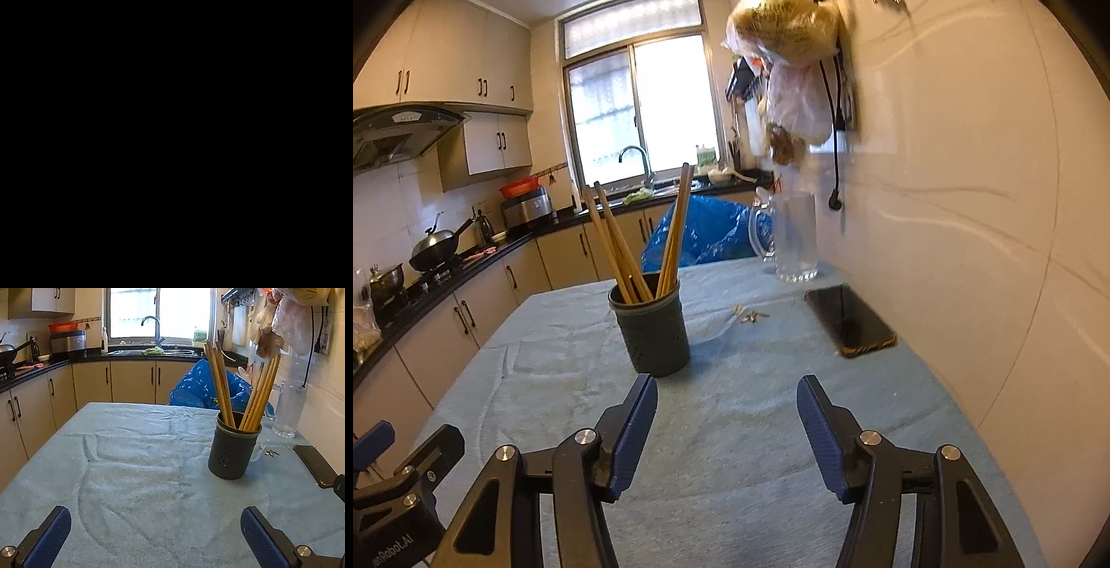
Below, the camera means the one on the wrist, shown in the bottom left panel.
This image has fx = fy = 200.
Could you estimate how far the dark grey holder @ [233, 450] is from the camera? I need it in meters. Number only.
0.317
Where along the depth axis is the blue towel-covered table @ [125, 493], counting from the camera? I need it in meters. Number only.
0.291
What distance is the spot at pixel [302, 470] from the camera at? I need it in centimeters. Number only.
38.0
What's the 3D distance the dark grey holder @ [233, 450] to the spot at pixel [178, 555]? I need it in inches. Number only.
7.2
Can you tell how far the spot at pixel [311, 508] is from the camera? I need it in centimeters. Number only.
27.7
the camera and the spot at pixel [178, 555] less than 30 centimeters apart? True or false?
True.
